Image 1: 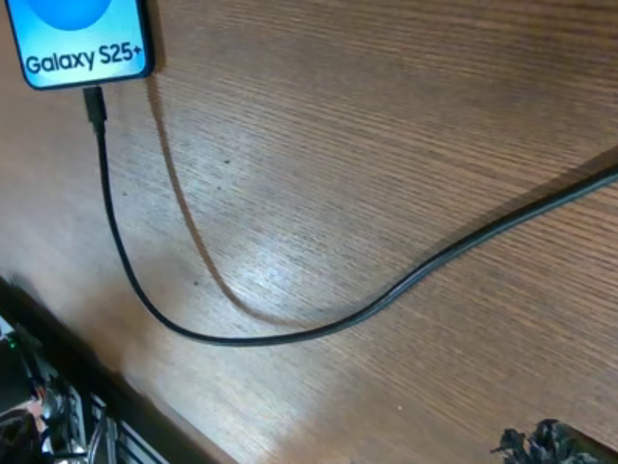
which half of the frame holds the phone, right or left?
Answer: Left.
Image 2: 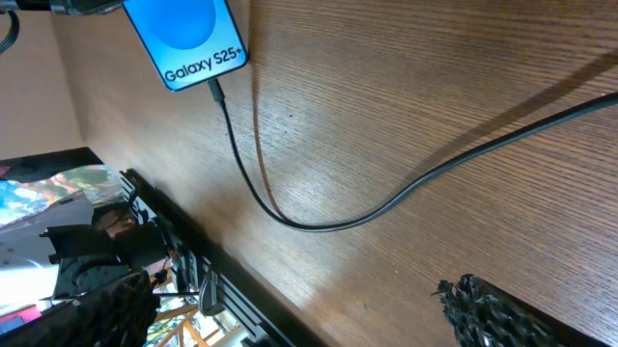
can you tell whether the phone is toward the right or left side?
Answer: Left.
